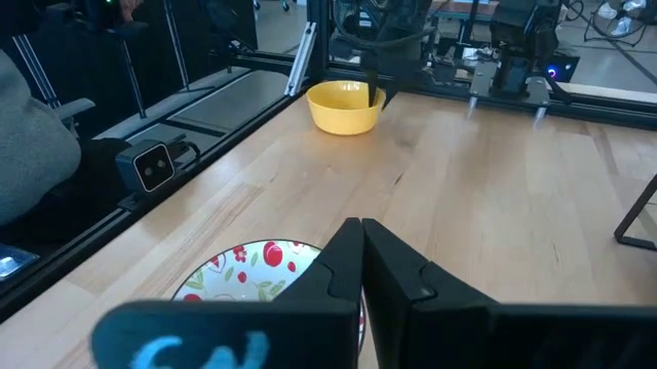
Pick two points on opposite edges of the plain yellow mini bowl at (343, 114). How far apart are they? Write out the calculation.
Physical span: about 10.9 cm
Opposite edges: (310, 108), (381, 108)
Span in the image = 381 - 310 = 71 px
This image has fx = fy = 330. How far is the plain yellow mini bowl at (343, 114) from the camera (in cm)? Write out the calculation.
Distance = focal length * physical span / span in the image = 330 * 10.9 / 71 = 50.7 cm
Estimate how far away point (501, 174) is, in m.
0.435
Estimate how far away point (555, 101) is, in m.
0.588
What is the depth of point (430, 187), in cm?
41.4
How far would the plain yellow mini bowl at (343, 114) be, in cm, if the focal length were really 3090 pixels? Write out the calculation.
Distance = focal length * physical span / span in the image = 3090 * 10.9 / 71 = 474.4 cm
